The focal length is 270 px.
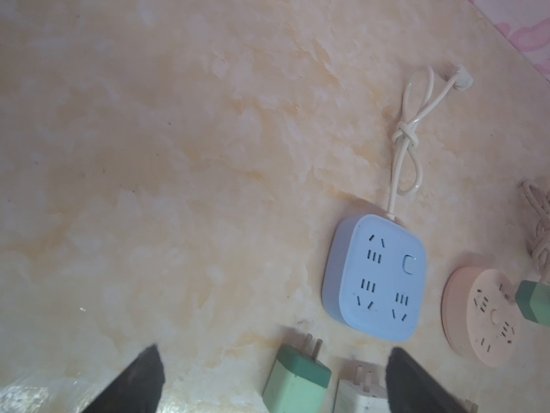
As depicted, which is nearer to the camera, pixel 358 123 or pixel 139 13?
pixel 139 13

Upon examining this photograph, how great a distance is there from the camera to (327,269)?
256mm

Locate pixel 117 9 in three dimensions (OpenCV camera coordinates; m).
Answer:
(-0.121, -0.142, 0.209)

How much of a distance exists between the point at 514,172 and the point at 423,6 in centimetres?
26.2

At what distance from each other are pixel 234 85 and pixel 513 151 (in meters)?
0.435

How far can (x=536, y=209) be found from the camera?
0.392 m

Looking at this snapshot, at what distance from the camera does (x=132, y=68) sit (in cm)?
20.9

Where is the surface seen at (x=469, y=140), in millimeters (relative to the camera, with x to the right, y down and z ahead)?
(265, -84, 375)

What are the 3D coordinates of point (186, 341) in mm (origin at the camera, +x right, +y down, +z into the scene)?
(-67, 95, 205)

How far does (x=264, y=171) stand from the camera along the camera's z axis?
0.805 ft

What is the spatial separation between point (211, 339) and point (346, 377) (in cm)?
13.7

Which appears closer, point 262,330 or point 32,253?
point 32,253

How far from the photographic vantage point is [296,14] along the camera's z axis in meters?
0.278

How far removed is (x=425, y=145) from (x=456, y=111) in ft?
0.267

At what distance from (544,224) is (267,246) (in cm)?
42.0

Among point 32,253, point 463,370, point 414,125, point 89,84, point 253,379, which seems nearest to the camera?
point 32,253

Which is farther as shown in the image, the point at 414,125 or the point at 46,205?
the point at 414,125

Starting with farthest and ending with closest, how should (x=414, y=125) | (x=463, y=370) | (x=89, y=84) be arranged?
(x=463, y=370)
(x=414, y=125)
(x=89, y=84)

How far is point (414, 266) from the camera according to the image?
0.267m

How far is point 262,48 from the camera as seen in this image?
0.258m

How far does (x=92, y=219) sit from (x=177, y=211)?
5.6cm

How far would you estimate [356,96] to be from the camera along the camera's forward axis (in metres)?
0.299

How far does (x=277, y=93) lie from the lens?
0.259 m
